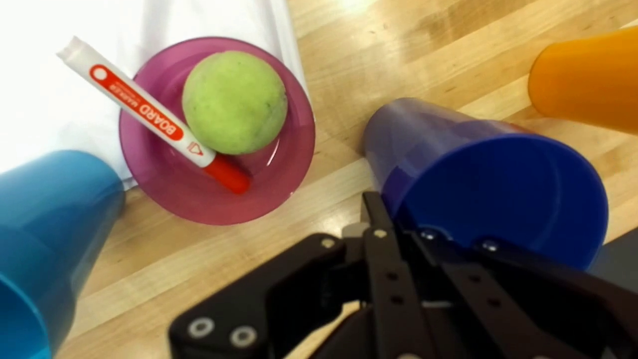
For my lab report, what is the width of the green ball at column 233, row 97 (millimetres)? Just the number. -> 61
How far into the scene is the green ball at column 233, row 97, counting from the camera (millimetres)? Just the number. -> 203
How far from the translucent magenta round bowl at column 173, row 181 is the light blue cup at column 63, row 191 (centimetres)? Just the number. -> 6.4
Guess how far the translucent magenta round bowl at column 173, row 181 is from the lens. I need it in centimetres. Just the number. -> 24.8
